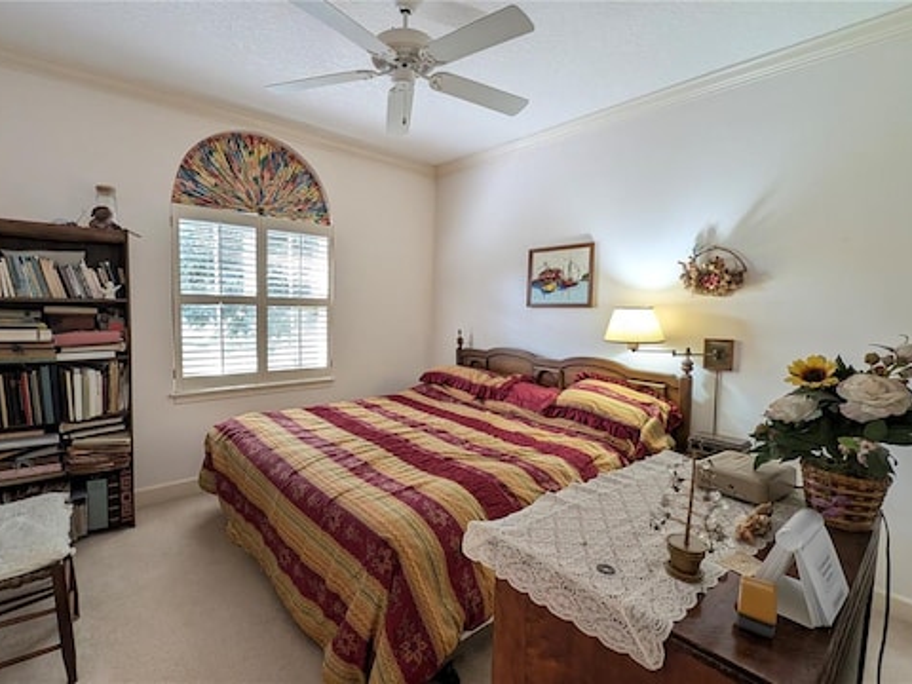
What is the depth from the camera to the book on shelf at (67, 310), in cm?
281.1
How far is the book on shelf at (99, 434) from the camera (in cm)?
283.2
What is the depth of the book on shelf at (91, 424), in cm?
285.2
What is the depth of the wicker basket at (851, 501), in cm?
122.5
